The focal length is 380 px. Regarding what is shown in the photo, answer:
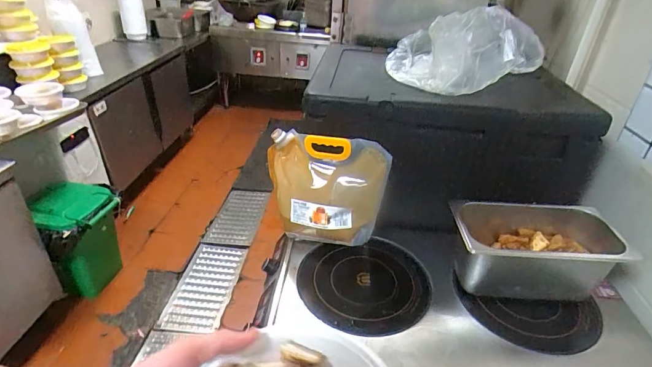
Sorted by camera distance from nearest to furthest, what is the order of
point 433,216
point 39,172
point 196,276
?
point 433,216 → point 39,172 → point 196,276

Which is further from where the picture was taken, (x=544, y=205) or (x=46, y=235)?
(x=46, y=235)

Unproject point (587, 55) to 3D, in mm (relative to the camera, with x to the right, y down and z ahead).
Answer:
(703, -344, 1017)

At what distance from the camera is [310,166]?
0.869 meters

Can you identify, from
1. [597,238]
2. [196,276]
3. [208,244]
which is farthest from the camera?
[208,244]

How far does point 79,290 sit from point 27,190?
0.528 metres

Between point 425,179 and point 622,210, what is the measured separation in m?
0.432

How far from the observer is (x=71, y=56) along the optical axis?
2.090 meters

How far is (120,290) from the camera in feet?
6.382

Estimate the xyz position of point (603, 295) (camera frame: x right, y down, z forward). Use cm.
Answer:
(59.2, 23.9, 81.0)

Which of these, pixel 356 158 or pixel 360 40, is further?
pixel 360 40

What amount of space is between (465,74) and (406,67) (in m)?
0.252

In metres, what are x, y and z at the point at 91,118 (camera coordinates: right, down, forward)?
(-1.325, -0.369, 2.138)

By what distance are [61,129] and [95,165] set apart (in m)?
0.273

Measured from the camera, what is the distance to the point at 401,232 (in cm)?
101.8

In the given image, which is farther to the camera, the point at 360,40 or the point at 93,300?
the point at 93,300

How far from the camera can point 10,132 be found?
1466mm

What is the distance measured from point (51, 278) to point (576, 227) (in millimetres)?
1903

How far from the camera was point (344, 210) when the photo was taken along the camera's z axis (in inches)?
33.87

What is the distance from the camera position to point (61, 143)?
1.975m

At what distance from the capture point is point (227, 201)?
9.118ft

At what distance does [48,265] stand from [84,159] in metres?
0.730

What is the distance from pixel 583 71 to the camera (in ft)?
3.423
